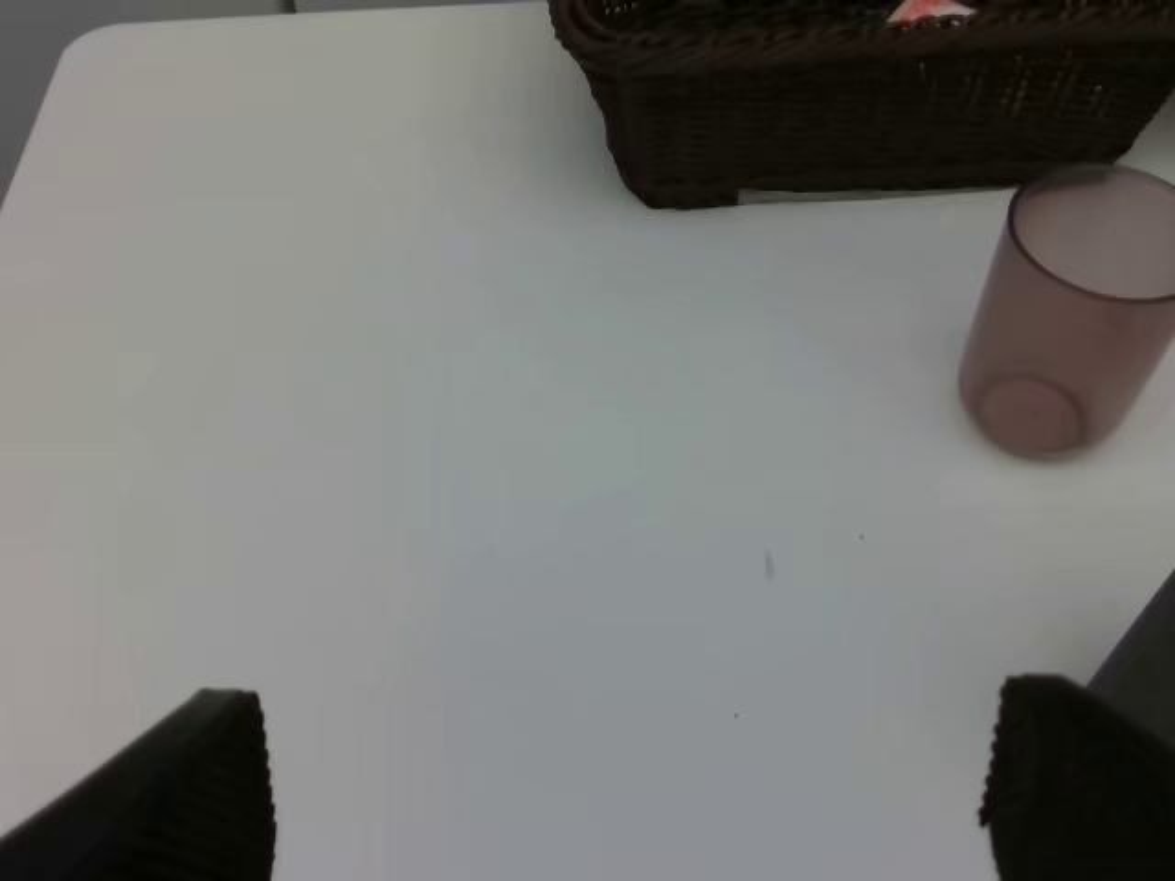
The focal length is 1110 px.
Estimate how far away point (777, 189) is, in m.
0.553
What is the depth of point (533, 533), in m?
0.446
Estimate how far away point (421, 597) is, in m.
0.428
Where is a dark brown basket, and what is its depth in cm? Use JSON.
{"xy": [863, 111], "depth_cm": 50.5}
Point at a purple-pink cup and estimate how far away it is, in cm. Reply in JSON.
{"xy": [1069, 309], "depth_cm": 39.1}
